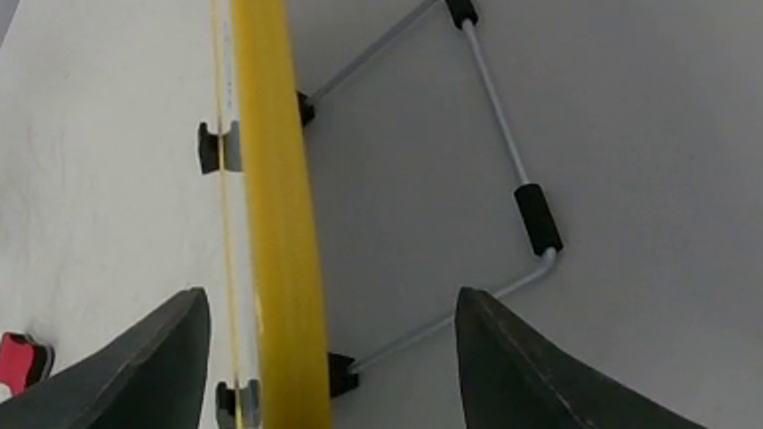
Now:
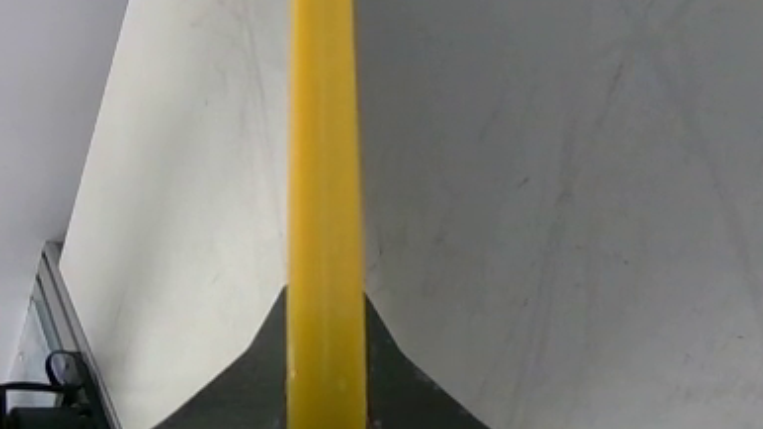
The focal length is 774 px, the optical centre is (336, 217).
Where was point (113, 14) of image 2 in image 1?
out of view
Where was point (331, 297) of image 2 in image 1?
moved
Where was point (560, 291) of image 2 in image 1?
hidden
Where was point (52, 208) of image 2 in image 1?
out of view
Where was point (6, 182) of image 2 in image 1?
out of view
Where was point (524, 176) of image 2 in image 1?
hidden
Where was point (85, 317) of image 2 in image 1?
out of view
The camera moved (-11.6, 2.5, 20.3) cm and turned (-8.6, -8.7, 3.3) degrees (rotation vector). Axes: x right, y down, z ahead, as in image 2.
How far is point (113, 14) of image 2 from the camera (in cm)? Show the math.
Match in image 1: out of view, so can't triangulate
Depth by eye ~ 80.7 cm
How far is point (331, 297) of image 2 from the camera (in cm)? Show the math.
Match in image 1: it moved, so can't triangulate
Depth by eye ~ 7.5 cm
